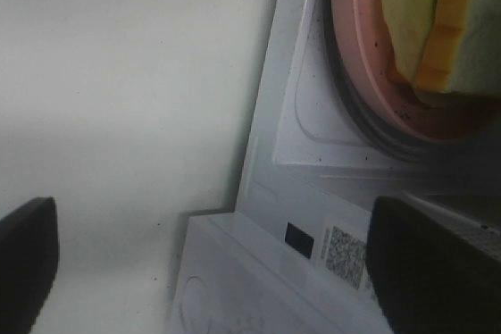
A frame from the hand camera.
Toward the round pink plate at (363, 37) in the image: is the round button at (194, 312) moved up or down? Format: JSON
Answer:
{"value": "up"}
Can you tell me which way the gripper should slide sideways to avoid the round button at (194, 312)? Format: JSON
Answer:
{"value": "right"}
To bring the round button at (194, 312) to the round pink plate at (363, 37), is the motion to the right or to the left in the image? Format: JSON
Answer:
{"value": "right"}
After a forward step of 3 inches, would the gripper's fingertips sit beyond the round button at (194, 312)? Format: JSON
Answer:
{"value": false}
